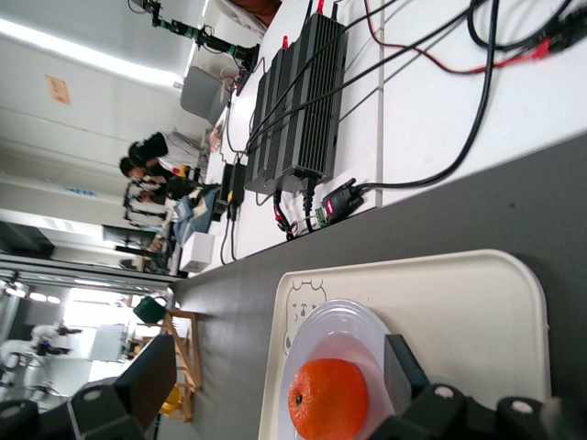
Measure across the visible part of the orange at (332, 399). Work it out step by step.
Actual span: about 7.1 cm
Opposite edges: (288, 399), (367, 399)
Apparent span = 367 - 288 = 79 px
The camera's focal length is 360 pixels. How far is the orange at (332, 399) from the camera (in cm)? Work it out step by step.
Distance from the camera = focal length * actual span / apparent span = 360 * 7.1 / 79 = 32.4 cm
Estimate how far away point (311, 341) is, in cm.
40.7
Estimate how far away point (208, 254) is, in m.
1.099
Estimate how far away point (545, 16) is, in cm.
24.9
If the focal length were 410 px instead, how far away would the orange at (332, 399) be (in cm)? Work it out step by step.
Distance from the camera = focal length * actual span / apparent span = 410 * 7.1 / 79 = 36.8 cm
